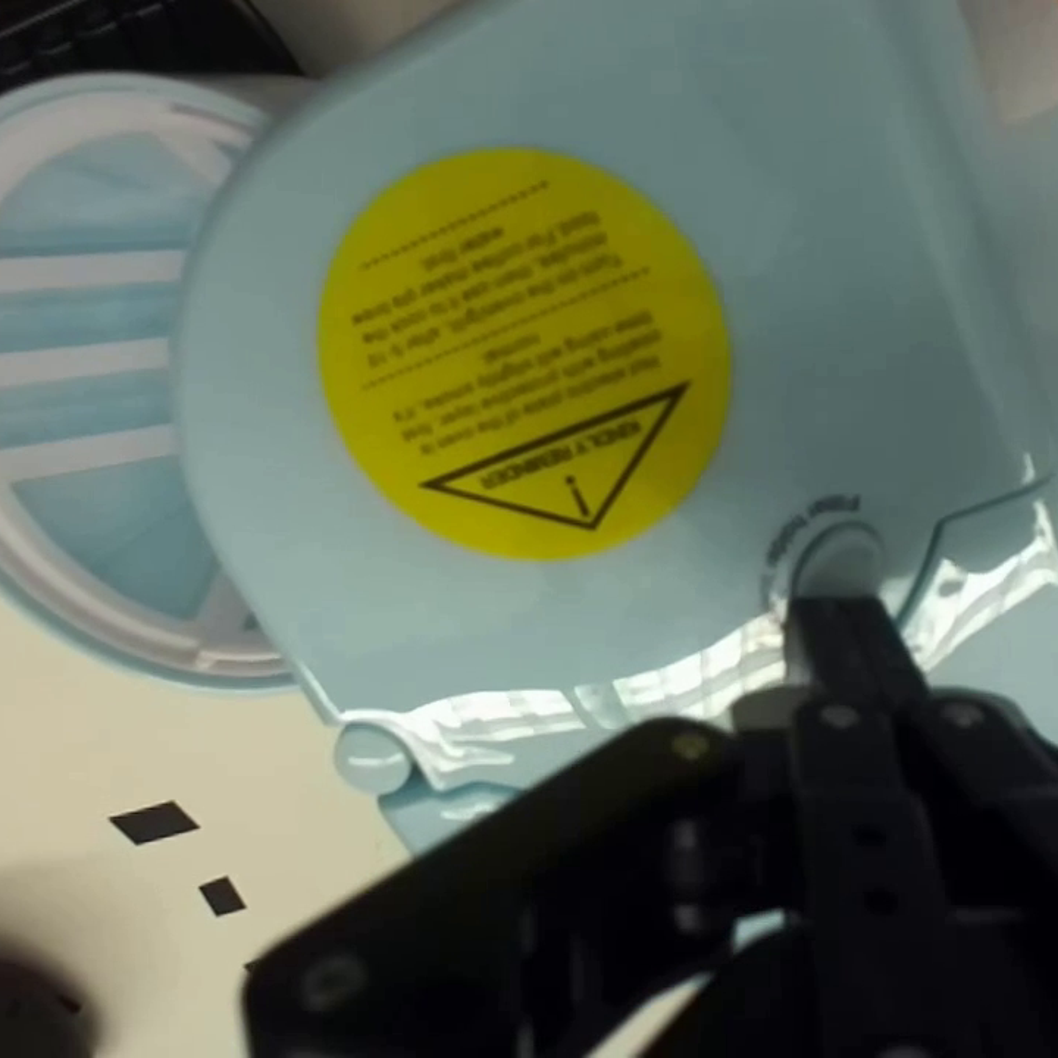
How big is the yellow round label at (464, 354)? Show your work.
Real span ≈ 6.5 cm
Edges: (318, 354), (729, 354)
Span in the image = 729 − 318 = 411 px
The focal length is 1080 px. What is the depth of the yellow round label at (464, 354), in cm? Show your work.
Depth = focal length × real span / span in the image = 1080 × 6.5 / 411 = 17.1 cm
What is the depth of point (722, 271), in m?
0.157
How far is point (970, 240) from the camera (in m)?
0.154
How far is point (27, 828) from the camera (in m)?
0.512
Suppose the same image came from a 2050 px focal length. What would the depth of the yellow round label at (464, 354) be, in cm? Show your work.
Depth = focal length × real span / span in the image = 2050 × 6.5 / 411 = 32.4 cm
